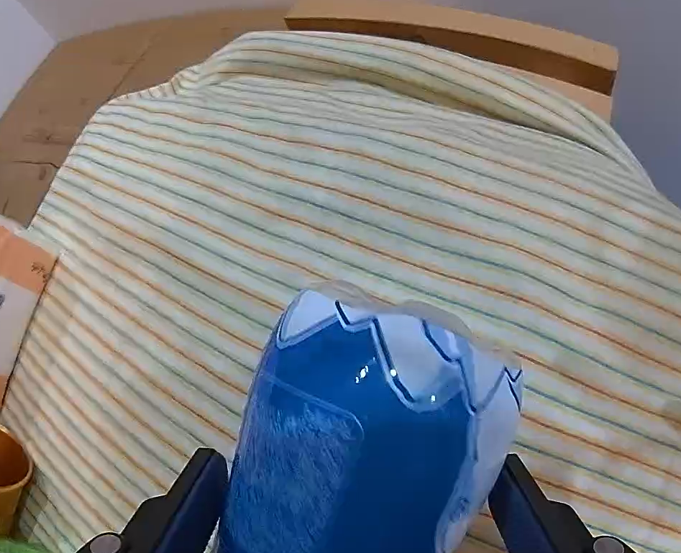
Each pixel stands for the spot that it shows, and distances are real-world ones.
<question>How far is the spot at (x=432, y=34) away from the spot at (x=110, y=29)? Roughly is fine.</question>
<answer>50 inches</answer>
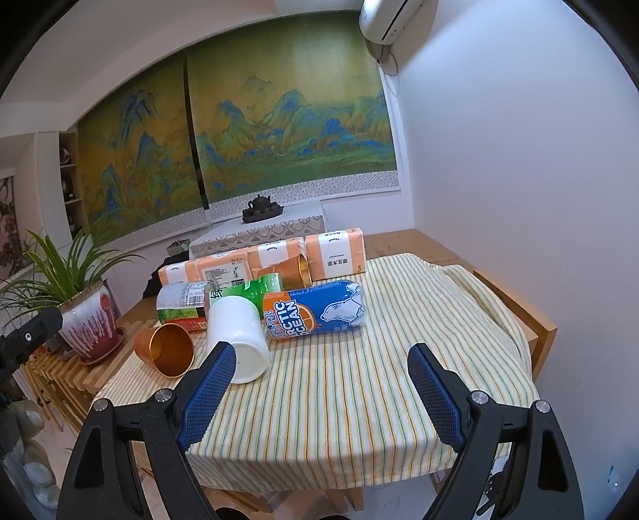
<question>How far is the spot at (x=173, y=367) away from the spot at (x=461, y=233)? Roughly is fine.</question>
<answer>53 inches</answer>
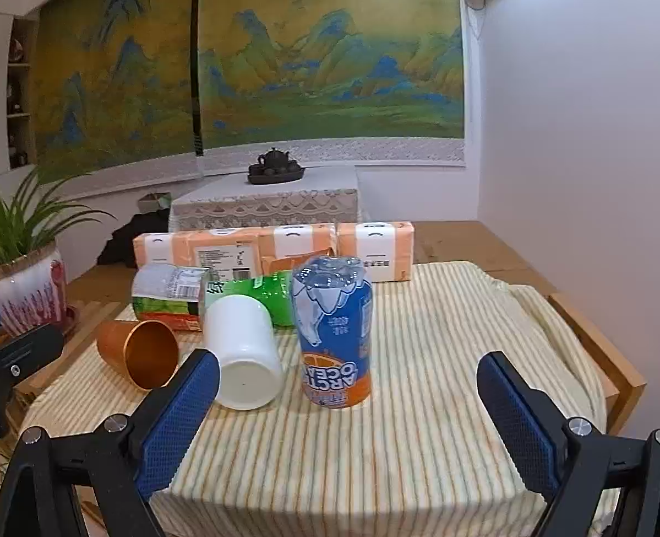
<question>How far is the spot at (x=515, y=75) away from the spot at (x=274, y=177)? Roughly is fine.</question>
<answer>45 inches</answer>
